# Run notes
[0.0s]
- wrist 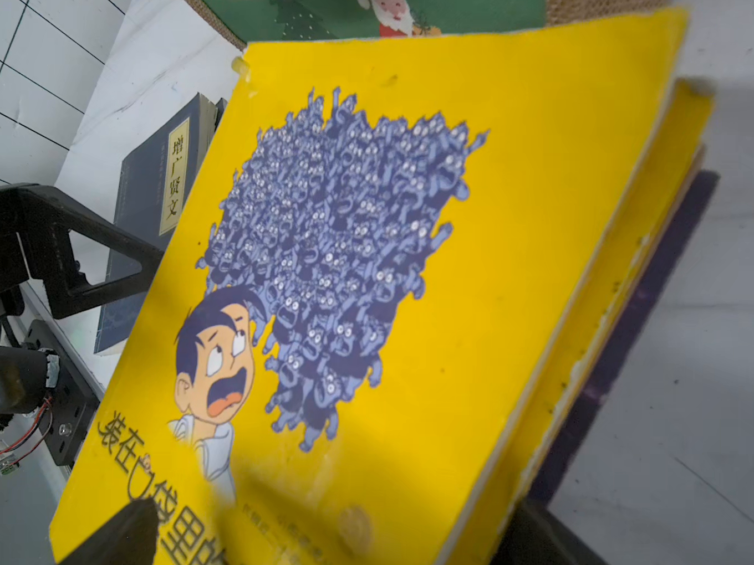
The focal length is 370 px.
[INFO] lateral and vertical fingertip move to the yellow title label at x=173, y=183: Left: 5.1 inches, up: 1.5 inches
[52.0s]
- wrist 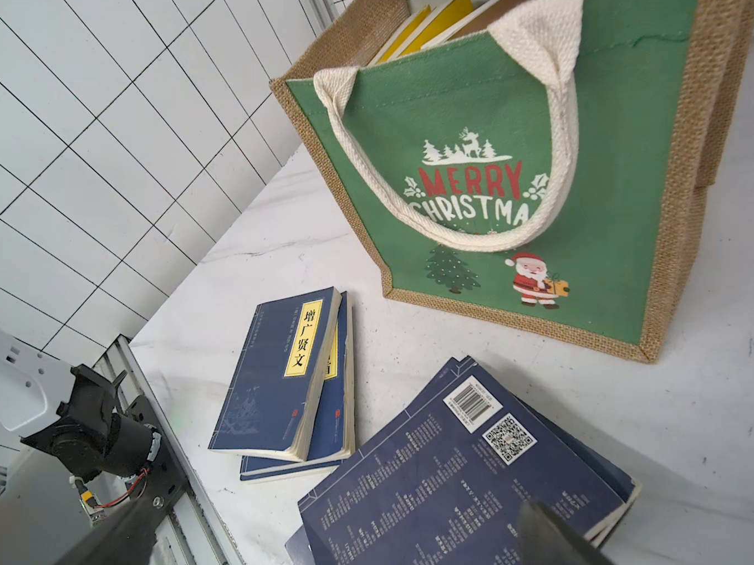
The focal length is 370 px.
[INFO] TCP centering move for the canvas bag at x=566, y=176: Right: 4.8 inches, up: 2.3 inches
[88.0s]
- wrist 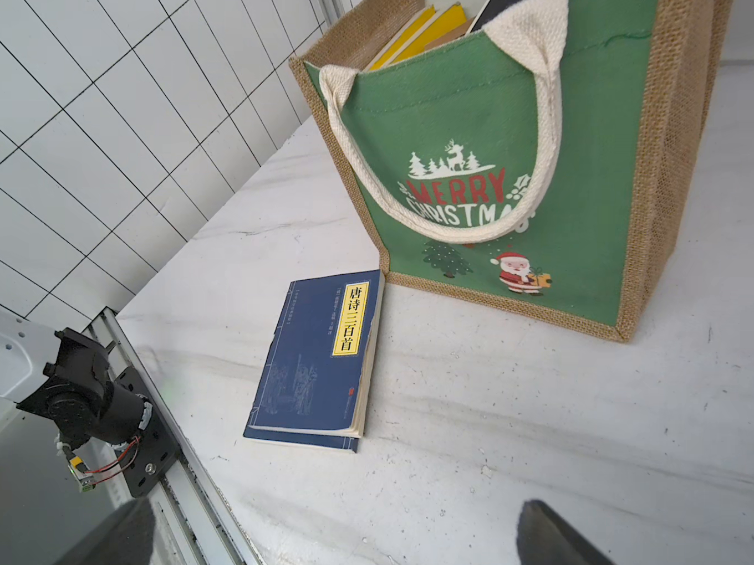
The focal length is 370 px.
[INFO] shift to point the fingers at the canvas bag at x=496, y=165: Right: 4.2 inches, up: 2.2 inches
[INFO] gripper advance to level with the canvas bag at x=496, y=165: 7.9 inches
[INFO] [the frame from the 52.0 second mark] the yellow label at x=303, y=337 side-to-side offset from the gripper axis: Left: 1.5 inches
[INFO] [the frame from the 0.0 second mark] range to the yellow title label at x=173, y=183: 11.7 inches
